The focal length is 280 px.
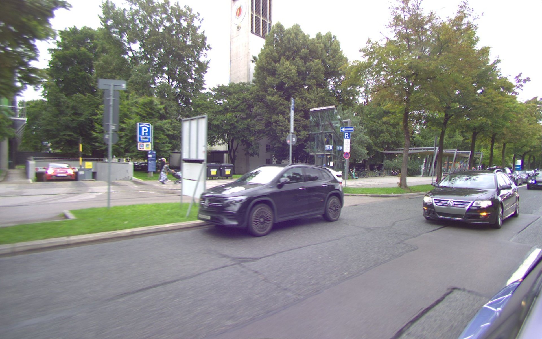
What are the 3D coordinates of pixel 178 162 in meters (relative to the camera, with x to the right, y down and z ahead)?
(-20.40, -0.76, 64.31)

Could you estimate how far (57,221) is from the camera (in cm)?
653

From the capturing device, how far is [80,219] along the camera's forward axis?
6.76 meters

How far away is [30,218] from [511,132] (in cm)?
3768

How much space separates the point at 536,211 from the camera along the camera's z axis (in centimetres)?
964

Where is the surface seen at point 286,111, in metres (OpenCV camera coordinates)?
(2.22, -6.19, 32.91)

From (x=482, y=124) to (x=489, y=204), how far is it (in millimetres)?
23016

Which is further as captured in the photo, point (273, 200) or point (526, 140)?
point (526, 140)

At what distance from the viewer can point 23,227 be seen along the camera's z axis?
5.88 meters

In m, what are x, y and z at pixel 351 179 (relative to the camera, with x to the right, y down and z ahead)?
(7.69, 1.17, 25.62)

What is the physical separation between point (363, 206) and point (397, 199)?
317cm

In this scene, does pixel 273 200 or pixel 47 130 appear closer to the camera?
pixel 273 200

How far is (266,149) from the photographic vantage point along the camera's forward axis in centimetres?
4635

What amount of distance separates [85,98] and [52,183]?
100 ft

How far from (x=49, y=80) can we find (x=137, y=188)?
10.3 m

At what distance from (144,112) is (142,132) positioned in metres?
2.14

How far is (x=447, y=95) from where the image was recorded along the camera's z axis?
56.3 ft

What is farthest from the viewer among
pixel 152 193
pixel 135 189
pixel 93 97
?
pixel 93 97

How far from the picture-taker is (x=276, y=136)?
118 feet

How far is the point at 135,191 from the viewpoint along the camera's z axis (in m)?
15.2

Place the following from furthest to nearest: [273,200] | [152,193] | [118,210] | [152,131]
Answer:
[152,131], [152,193], [118,210], [273,200]

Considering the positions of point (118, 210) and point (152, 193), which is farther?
point (152, 193)

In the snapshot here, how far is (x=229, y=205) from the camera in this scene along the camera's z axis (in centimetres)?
596
